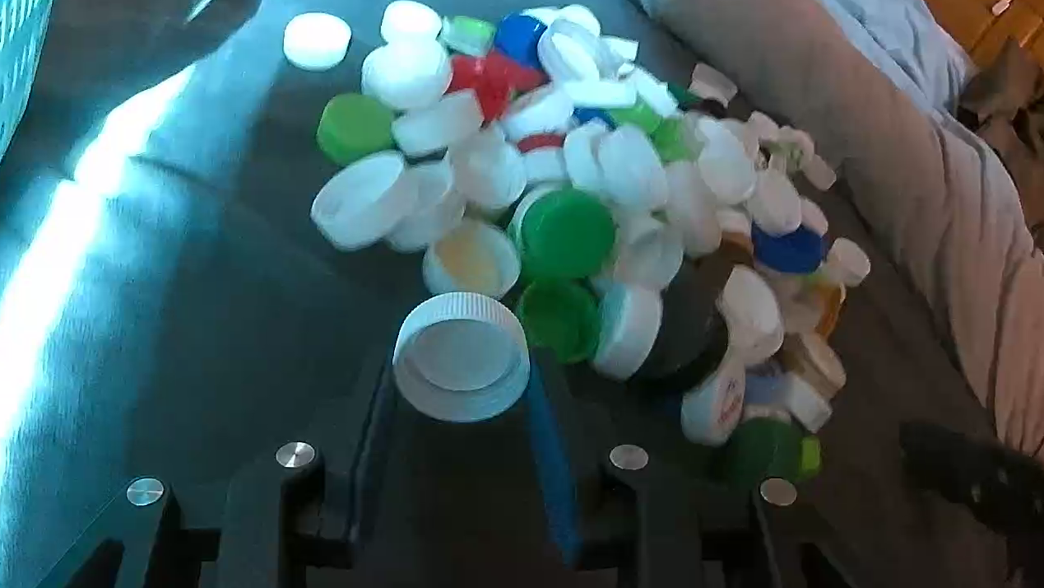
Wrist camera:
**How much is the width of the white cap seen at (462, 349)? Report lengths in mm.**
That'd be about 31 mm.

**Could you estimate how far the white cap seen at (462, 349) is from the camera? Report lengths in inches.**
About 4.5 in from the camera.

